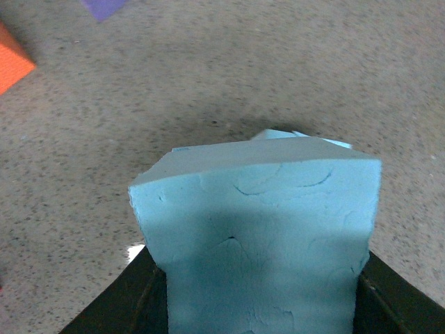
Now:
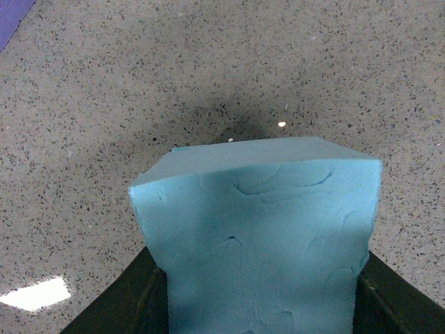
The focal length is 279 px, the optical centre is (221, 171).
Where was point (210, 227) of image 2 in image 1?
moved
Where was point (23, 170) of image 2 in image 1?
[95, 122]
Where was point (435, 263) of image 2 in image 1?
[416, 270]
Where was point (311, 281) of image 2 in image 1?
moved
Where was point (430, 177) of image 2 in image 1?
[422, 200]
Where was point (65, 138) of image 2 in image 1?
[137, 104]
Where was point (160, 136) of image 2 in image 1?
[218, 121]
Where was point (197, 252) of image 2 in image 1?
moved
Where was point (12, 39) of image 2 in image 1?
[115, 14]
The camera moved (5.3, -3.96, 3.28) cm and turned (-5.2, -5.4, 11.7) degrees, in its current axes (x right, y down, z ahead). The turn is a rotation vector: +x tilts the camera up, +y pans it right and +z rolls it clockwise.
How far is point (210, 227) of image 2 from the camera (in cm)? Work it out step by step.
In image 1: it moved, so can't triangulate
Estimated depth ≈ 6.7 cm
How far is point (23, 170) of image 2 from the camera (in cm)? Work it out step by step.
In image 1: (95, 122)
Lens distortion: small
Without the rotation = (95, 122) rotated by (5.2, 5.4, -11.7) degrees = (114, 122)
Disparity in x = 114 - 23 = 91 px
Pixels from centre = 114 - 221 = -107 px
Depth = (focal length × move right - pixels from centre × move ahead) / disparity = (279 × 5.3 - (-107) × 3.28) / 91 = (1478.7 - (-350.96)) / 91 = 1829.66 / 91 = 20.1 cm
